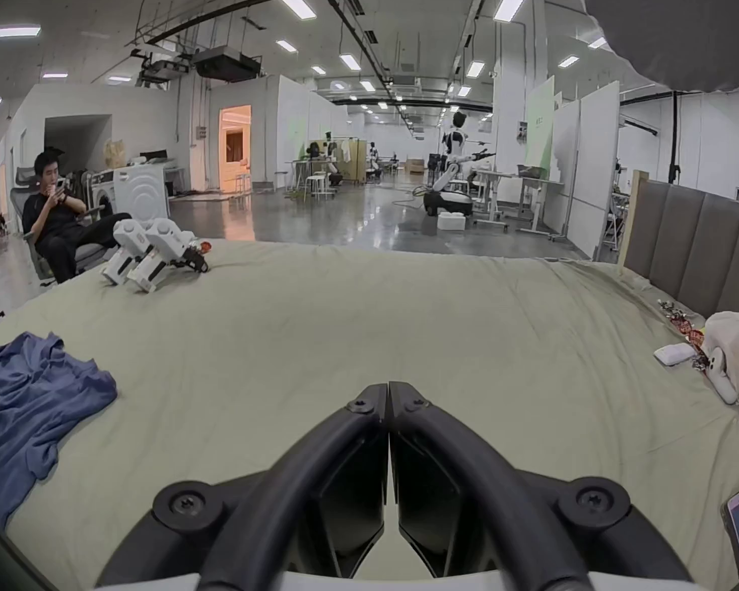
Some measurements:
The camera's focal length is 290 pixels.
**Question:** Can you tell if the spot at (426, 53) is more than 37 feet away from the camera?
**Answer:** Nope

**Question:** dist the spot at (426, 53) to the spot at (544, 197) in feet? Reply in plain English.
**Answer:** Between the spot at (426, 53) and the spot at (544, 197), the distance is 17.8 feet.

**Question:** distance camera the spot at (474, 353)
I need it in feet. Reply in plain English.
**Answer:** The photo places the spot at (474, 353) at a depth of 1.5 feet.

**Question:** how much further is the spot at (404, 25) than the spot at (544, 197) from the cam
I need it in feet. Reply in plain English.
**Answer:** Seen from the camera, the spot at (404, 25) lies further off than the spot at (544, 197) by about 4.4 feet.

